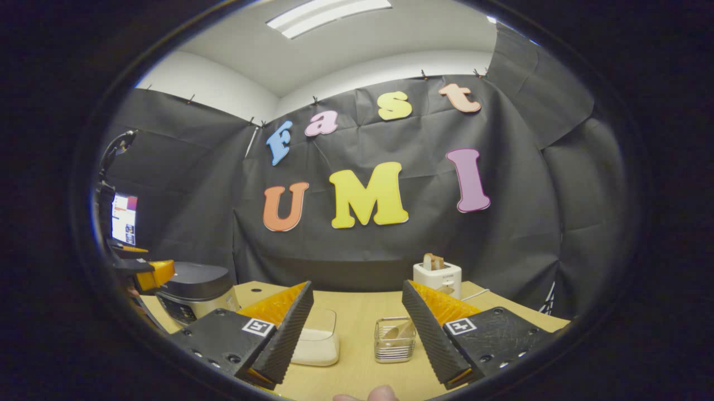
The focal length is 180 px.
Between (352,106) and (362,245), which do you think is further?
(352,106)

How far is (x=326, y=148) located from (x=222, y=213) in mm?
862

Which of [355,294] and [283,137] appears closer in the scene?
[355,294]

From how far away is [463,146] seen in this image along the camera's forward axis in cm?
66.6

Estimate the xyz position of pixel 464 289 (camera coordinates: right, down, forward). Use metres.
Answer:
(0.450, 0.339, 0.599)

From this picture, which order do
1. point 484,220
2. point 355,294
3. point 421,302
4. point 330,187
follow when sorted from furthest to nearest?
point 330,187, point 355,294, point 484,220, point 421,302

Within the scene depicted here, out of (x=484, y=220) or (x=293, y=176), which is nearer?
(x=484, y=220)

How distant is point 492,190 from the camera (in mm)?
613

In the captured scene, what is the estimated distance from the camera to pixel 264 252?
98.5 centimetres

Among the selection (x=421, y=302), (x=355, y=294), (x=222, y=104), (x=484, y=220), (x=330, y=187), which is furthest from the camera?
(x=222, y=104)

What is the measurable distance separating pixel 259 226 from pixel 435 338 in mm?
1154

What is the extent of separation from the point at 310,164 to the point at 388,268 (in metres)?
0.754

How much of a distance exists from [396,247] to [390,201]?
0.725 feet

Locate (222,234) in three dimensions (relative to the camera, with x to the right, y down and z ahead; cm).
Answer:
(-90.7, 13.3, 101.3)

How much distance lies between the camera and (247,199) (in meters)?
1.119

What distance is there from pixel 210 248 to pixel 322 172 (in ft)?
3.049

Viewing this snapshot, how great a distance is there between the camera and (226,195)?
1.073 meters

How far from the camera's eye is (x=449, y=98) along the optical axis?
27.13 inches

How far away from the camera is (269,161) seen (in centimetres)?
113.7

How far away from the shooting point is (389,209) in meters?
0.779

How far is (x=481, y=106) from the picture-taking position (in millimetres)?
603

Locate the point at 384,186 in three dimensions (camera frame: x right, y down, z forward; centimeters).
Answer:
(13.0, -15.3, 80.1)

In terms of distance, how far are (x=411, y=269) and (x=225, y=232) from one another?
1.182 metres
